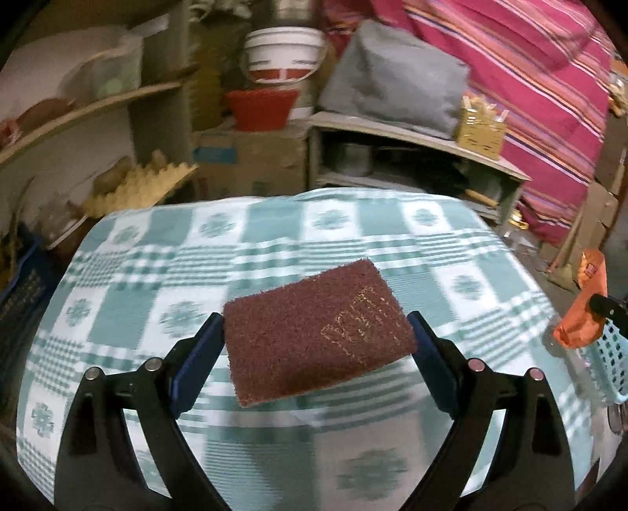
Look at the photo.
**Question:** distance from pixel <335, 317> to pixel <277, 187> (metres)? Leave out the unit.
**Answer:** 0.586

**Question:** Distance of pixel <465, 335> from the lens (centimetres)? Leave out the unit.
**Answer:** 19.9

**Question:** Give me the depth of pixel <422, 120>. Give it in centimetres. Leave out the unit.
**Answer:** 63.9

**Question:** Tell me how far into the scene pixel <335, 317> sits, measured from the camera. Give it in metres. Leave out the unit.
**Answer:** 0.104

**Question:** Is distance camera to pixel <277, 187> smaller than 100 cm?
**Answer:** yes

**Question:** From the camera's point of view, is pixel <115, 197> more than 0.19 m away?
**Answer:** yes

